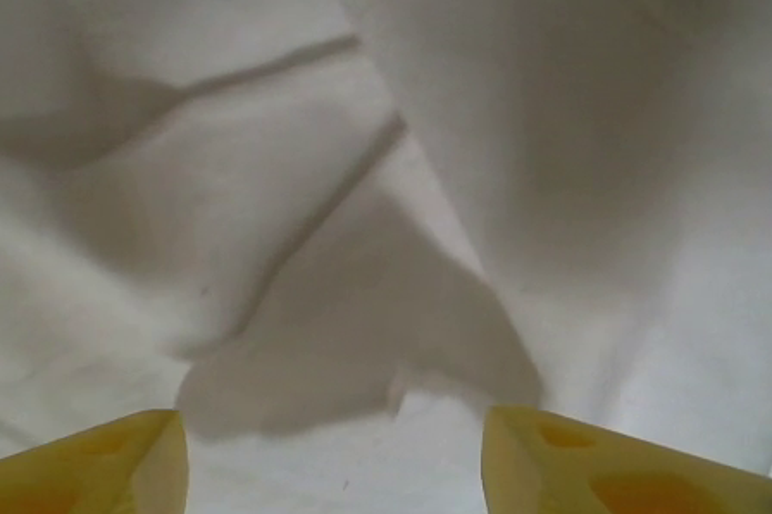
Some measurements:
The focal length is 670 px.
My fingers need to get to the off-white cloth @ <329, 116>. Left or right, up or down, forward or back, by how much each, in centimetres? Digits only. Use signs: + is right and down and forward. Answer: -0.1, -3.5, 3.3
